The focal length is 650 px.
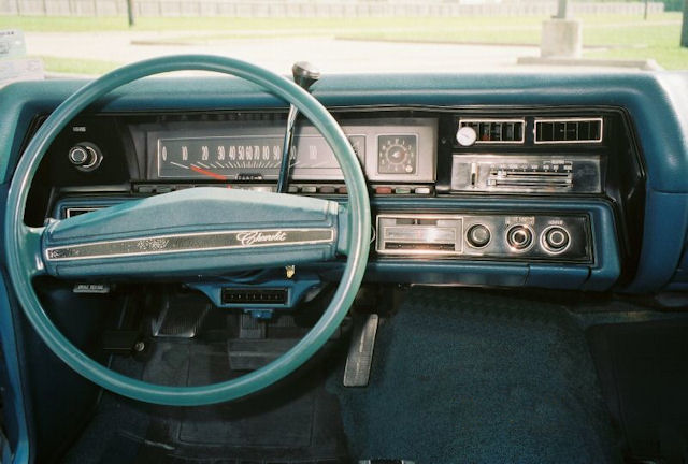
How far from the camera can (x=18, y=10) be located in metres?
7.14

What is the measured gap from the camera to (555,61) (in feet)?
31.7

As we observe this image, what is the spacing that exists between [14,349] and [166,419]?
68 cm

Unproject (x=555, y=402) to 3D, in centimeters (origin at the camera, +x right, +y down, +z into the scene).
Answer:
(70, 56, 214)

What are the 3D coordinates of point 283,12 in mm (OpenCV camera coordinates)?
(-2111, -7640, 22562)

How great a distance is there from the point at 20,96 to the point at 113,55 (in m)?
6.86

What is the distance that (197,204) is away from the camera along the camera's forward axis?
129cm

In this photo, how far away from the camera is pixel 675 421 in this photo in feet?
6.96

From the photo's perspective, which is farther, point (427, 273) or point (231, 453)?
point (231, 453)

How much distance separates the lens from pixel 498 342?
232 cm

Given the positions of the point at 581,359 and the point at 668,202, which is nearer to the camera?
the point at 668,202

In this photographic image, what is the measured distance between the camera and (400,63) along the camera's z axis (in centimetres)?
876

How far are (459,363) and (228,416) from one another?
2.78ft

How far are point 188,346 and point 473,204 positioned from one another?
1.31 m

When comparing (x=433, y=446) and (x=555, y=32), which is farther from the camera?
(x=555, y=32)

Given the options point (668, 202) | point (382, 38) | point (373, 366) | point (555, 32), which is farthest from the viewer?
point (382, 38)

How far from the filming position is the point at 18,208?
125cm

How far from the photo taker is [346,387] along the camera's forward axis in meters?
2.38

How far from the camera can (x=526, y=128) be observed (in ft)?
5.66

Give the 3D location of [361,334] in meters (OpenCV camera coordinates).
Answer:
(0.07, 0.39, 2.46)

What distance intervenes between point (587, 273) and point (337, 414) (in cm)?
103

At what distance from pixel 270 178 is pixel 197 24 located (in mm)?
16217

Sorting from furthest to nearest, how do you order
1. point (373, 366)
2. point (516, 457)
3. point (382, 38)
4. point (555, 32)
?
point (382, 38), point (555, 32), point (373, 366), point (516, 457)
